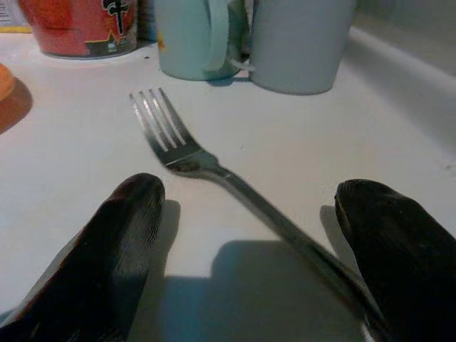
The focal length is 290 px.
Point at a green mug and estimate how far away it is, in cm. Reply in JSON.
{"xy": [201, 33], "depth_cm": 23.2}
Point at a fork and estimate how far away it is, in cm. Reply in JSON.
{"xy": [172, 142], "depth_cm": 16.9}
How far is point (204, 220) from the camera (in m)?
0.12
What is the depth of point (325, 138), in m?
0.18
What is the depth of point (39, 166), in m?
0.15
